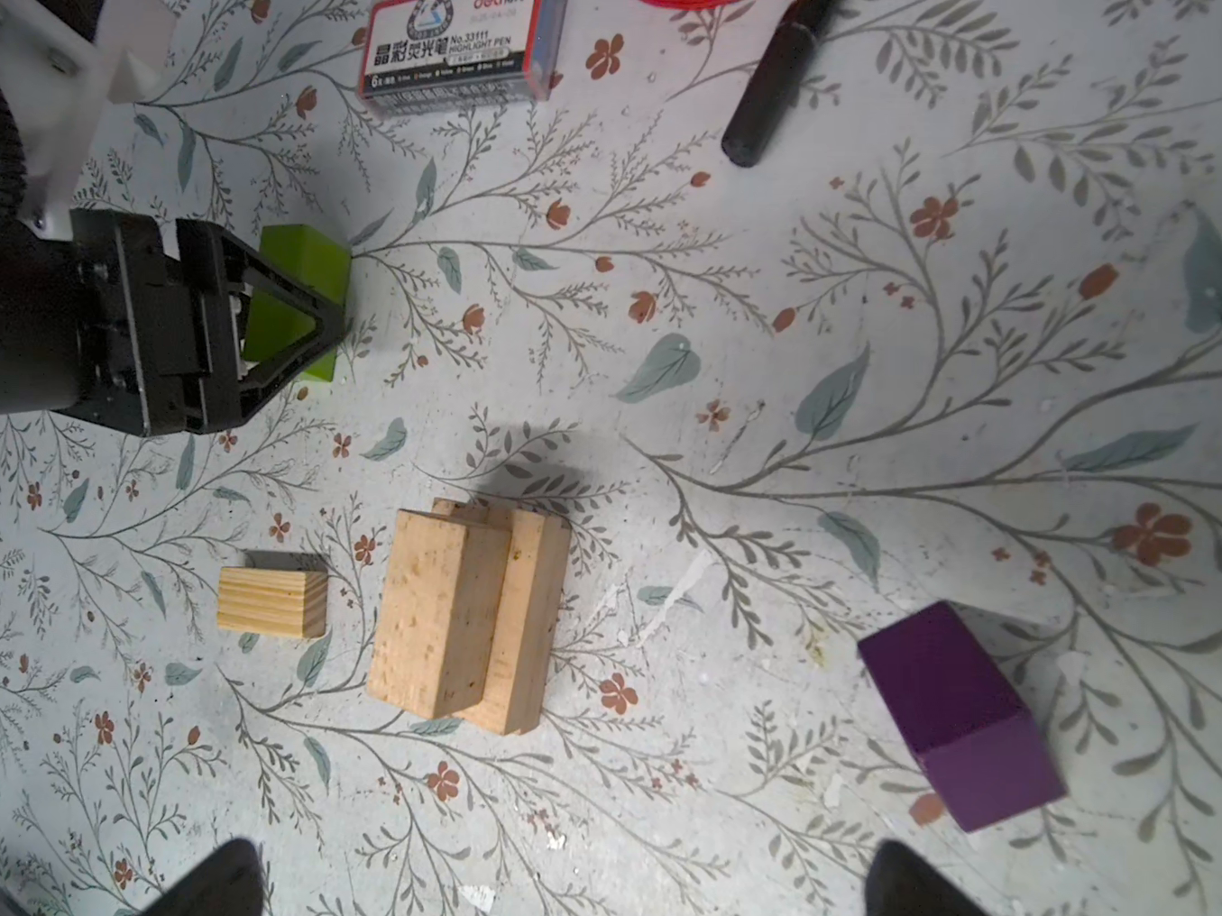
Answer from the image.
Operator: Can you estimate how wide the pale wood block seen at (448, 557) actually is?
Robot: Roughly 3.8 cm.
Operator: Camera-to-black pen range?
Robot: 20.3 cm.
Operator: Measure the pale wood block seen at (448, 557) for me, longest side.
Robot: It measures roughly 6.0 cm.
Operator: Find the depth of the pale wood block seen at (448, 557).
Robot: The depth is 19.3 cm.
